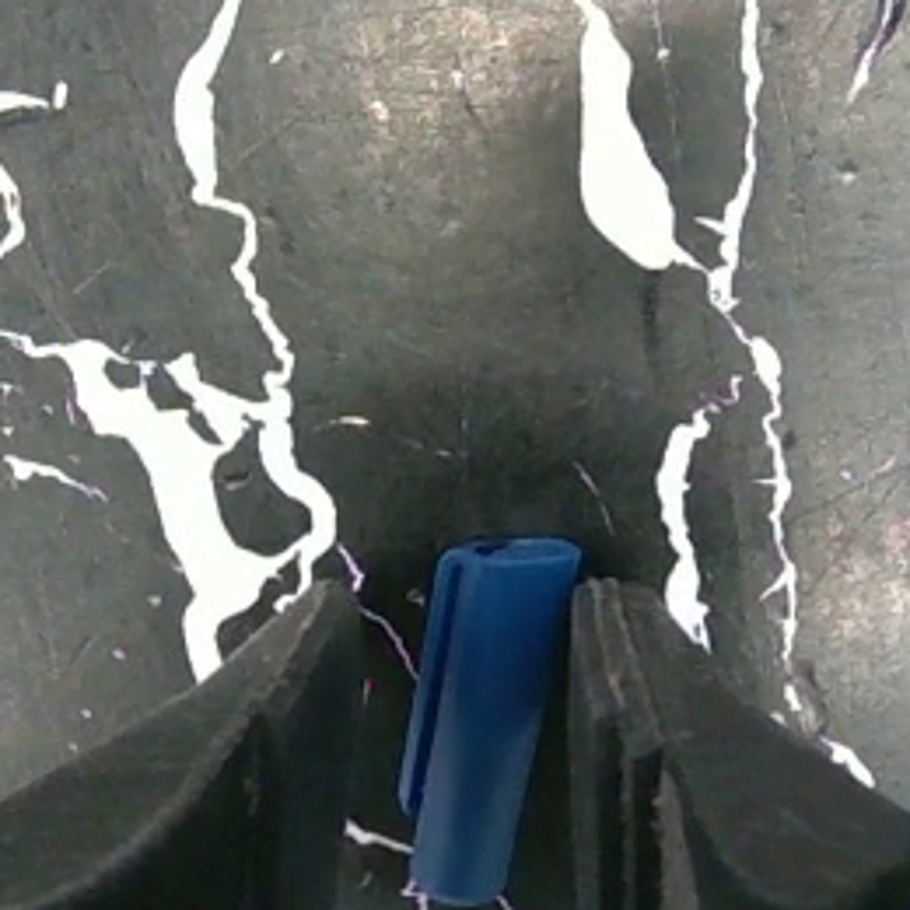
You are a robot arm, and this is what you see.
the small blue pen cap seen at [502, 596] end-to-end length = 41 millimetres
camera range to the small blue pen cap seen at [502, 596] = 144 millimetres
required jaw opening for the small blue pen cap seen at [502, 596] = 14 millimetres
